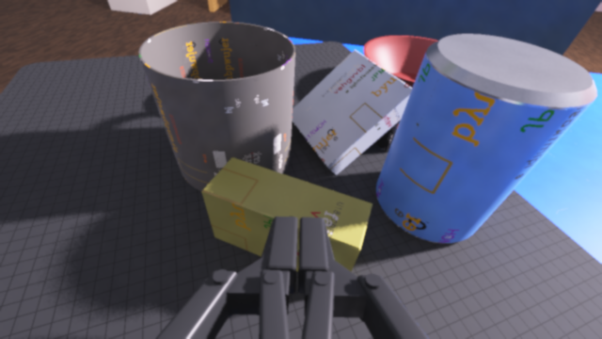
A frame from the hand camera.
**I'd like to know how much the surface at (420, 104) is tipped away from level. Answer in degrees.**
90 deg.

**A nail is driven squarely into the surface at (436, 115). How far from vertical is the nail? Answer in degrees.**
90 deg.

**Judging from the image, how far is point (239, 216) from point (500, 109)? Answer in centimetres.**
13.0cm.

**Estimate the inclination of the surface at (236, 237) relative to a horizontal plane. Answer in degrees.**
90 deg.

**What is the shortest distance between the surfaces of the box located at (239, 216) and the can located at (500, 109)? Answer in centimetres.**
3.3cm.

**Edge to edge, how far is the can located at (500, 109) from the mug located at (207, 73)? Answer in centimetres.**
7.1cm.

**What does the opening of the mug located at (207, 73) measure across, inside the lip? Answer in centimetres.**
9.0cm.

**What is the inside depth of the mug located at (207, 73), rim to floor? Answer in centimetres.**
8.2cm.

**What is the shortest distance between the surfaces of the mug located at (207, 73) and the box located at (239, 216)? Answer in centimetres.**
0.7cm.

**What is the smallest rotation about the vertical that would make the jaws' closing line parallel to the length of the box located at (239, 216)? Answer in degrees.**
21 deg.

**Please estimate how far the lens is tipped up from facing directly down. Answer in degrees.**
46 deg.

